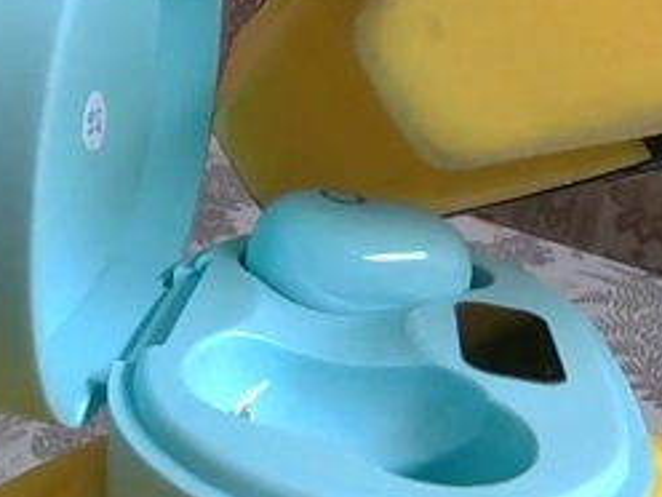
Pushing the lid at column 14, row 212 to the small pale-blue rounded plastic earbud at column 335, row 252 moves it, in depth from the camera, farther
Sliding the small pale-blue rounded plastic earbud at column 335, row 252 over to the mint-blue pebble-shaped plastic charging case at column 484, row 458 would move it in the image in this vertical direction: down.
The mint-blue pebble-shaped plastic charging case at column 484, row 458 is the target; the vertical direction the lid at column 14, row 212 needs to travel in the image is down.
If the robot picked up the small pale-blue rounded plastic earbud at column 335, row 252, it would carry it to the mint-blue pebble-shaped plastic charging case at column 484, row 458 by moving it to the right in the frame.
In this photo, the way the lid at column 14, row 212 must go, left or right, to reach the small pale-blue rounded plastic earbud at column 335, row 252 is right.
